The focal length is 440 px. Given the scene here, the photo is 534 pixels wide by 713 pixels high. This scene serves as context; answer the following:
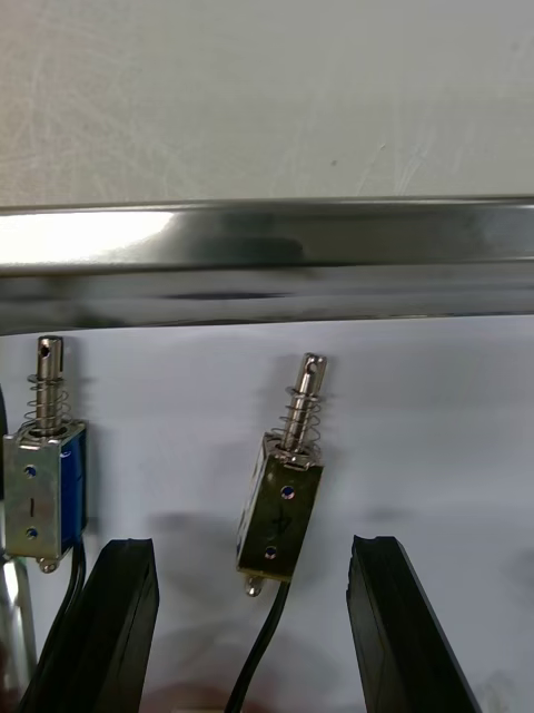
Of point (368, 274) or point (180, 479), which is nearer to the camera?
point (368, 274)

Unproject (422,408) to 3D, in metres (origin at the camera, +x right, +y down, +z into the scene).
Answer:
(0.043, 0.016, 0.113)

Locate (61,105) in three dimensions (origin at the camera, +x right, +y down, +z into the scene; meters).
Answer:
(-0.045, -0.056, 0.101)

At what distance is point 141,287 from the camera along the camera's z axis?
0.09m

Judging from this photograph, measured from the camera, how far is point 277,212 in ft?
0.24

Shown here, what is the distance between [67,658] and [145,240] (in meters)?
0.07

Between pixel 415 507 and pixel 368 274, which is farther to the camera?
pixel 415 507

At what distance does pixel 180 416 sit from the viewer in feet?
0.36

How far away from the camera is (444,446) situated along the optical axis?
4.50 inches

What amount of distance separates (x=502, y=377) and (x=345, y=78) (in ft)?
0.27

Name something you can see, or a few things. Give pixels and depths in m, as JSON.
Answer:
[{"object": "metal tray", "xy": [268, 251], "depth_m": 0.076}, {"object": "table", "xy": [268, 99], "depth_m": 0.102}]

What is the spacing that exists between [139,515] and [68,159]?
0.296ft

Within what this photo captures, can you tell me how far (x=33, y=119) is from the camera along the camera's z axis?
0.331 ft

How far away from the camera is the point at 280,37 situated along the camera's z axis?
0.10 m

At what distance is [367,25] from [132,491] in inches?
5.01

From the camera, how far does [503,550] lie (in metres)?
0.12

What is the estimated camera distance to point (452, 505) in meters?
0.12
